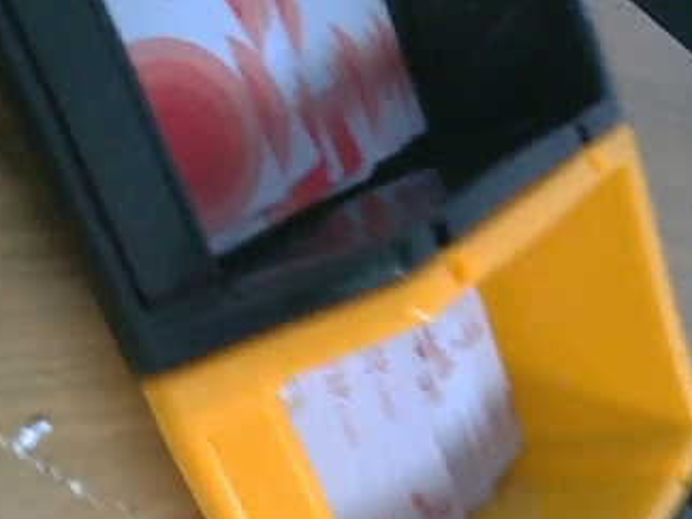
> What's the depth to the spot at column 26, row 261? I need it in mm.
201
> The spot at column 26, row 261 is how far from the spot at column 402, row 406? I need it in mm.
127
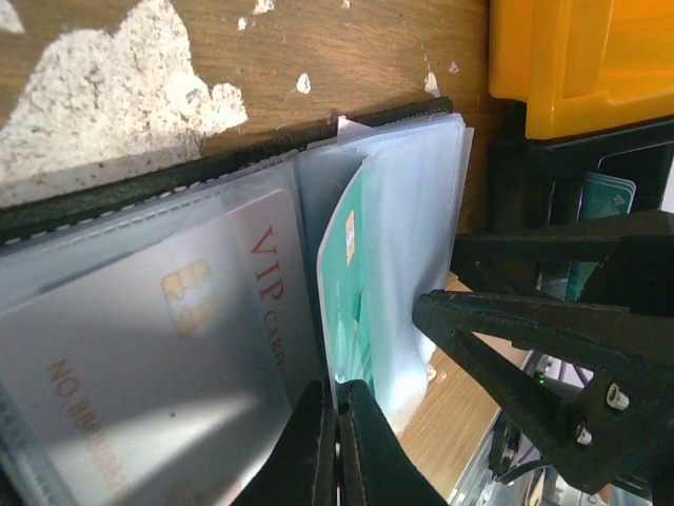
> What's the depth to the spot at column 425, row 154? I need it in mm.
124
> The spot at column 573, row 408 is how far from the spot at column 229, row 439? I need it in mm.
110
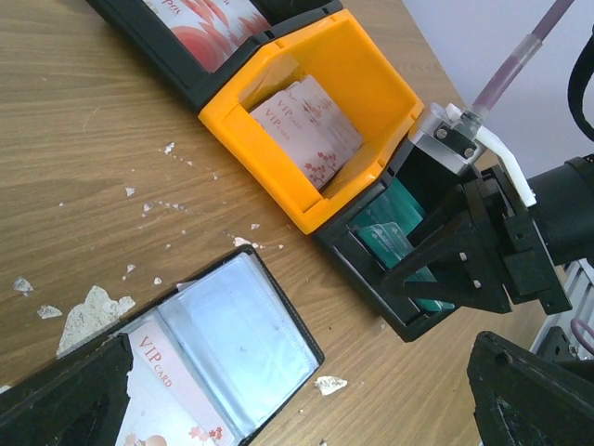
> What's the depth to the spot at column 185, row 366? I need it in mm.
211
> The spot at column 225, row 315 is how far from the spot at column 185, row 366? I need it in mm.
39
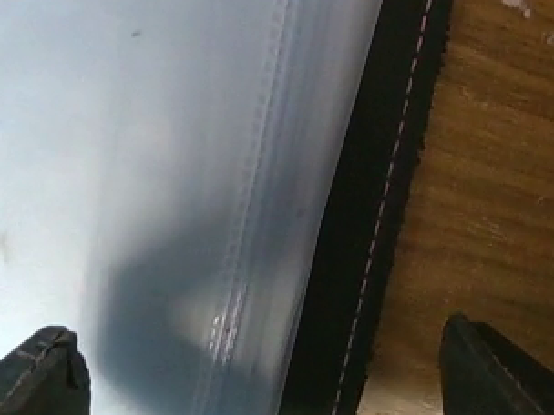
> What's the depth to the spot at column 31, row 246? I need it in mm.
103
> The spot at column 117, row 221 is how far from the spot at column 168, row 42? I need it in mm.
26
